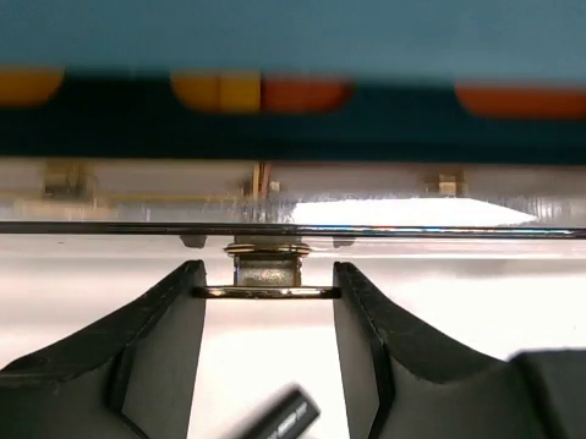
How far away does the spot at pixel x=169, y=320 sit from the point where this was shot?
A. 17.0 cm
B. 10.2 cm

B

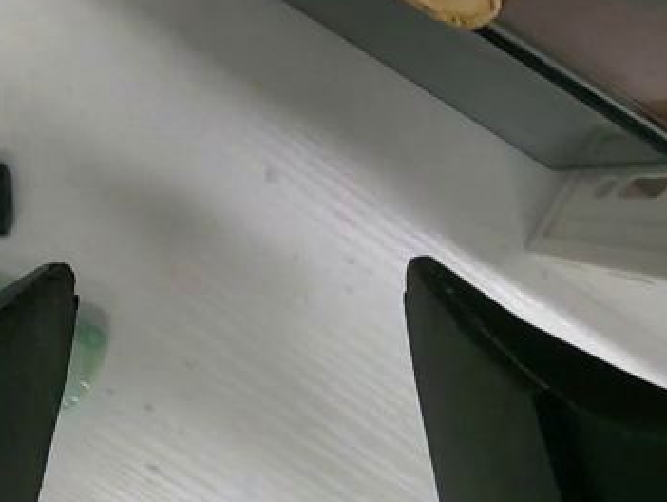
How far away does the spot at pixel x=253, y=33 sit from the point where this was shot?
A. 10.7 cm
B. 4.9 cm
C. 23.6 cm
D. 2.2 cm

C

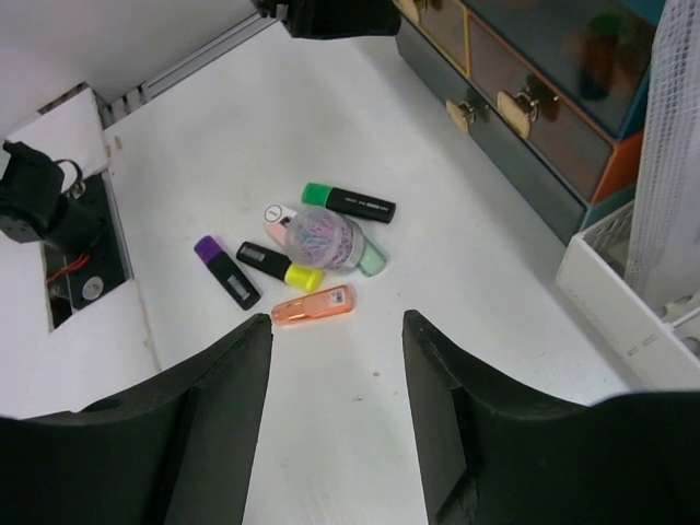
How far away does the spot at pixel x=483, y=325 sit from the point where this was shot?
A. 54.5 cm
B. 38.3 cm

B

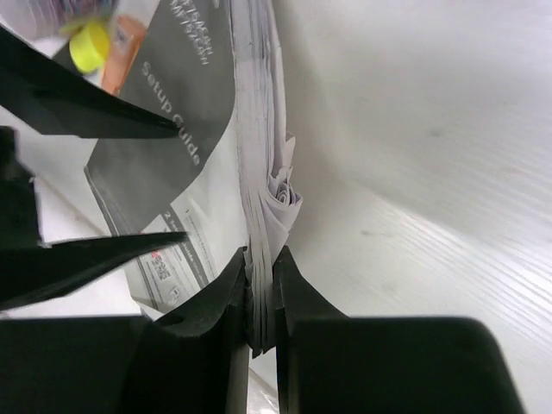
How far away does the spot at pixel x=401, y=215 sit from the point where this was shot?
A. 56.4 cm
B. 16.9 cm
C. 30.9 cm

B

